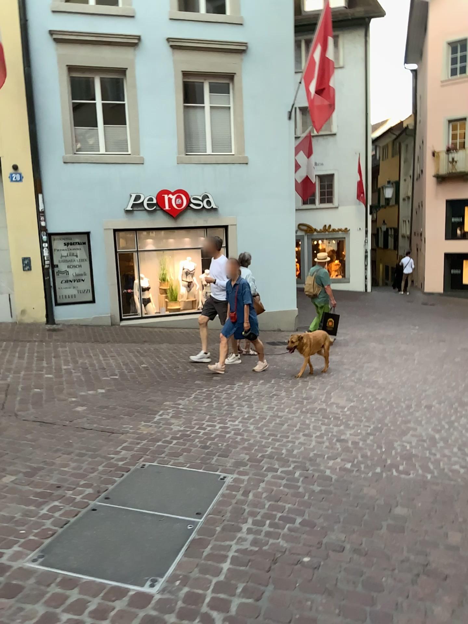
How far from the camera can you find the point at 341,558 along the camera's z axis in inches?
97.6

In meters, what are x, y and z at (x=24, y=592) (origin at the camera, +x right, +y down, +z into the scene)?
(-0.84, 1.16, 2.09)

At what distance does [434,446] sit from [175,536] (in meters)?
2.51

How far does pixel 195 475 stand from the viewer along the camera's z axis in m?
3.33

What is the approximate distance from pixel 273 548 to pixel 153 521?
64 centimetres

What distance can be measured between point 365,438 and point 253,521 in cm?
179

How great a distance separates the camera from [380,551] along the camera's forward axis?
2572 mm

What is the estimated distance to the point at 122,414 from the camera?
4.45 m

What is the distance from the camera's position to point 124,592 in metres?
2.13

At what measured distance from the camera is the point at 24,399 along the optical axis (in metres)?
4.66

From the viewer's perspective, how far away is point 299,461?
3.70 m

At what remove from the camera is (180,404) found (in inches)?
191

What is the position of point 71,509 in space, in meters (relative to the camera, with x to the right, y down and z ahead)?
(-0.87, 1.10, 2.79)

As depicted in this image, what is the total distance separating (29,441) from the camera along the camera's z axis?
3699mm

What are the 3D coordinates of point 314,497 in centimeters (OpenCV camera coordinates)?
(49, 116, 312)
